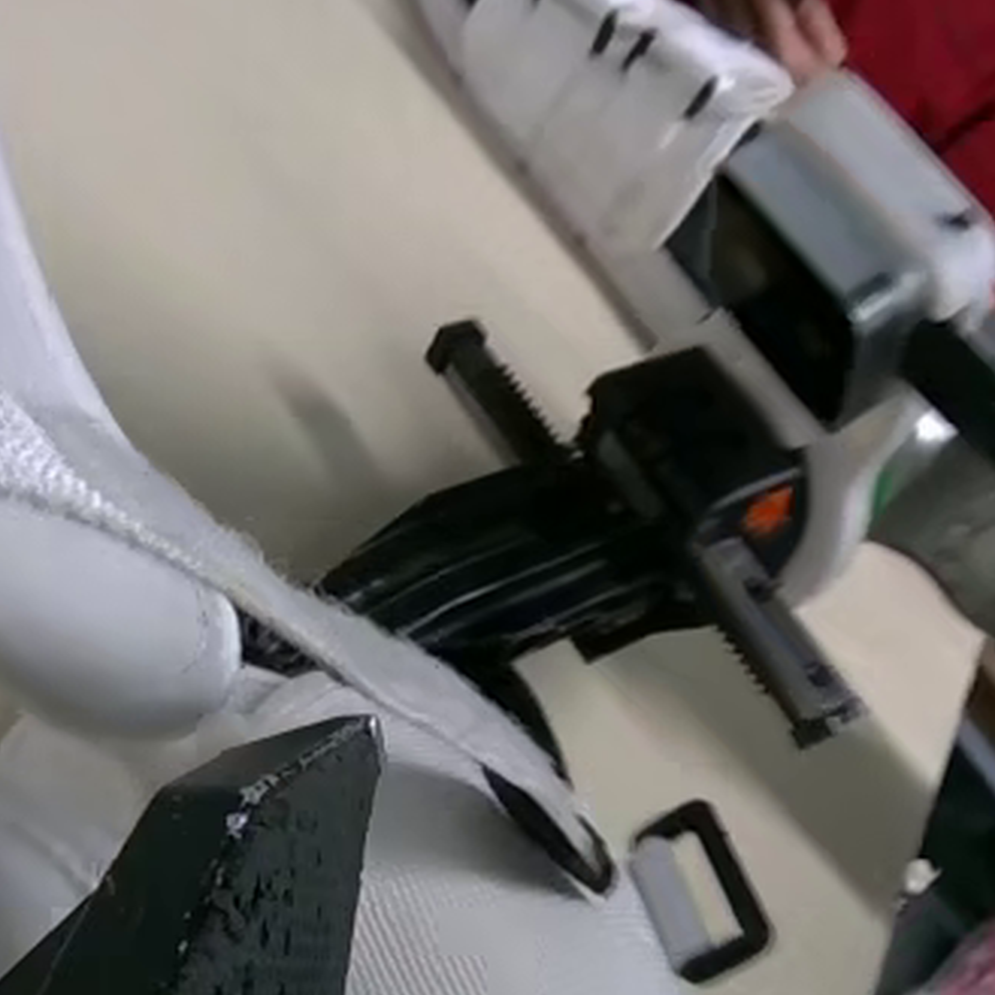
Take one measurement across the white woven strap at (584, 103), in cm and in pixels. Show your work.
Actual size ~ 7.1 cm
Edges: (531, 167), (670, 4)
Size in the image = sqrt((670 - 531)**2 + (167 - 4)**2) = 214 px
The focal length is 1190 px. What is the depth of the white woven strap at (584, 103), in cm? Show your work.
Distance from the camera = focal length * actual size / size in the image = 1190 * 7.1 / 214 = 39.5 cm
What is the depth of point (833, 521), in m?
0.245
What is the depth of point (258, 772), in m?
0.080
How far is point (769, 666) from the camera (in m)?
0.221
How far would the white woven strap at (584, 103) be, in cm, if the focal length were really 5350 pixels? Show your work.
Distance from the camera = focal length * actual size / size in the image = 5350 * 7.1 / 214 = 177.5 cm
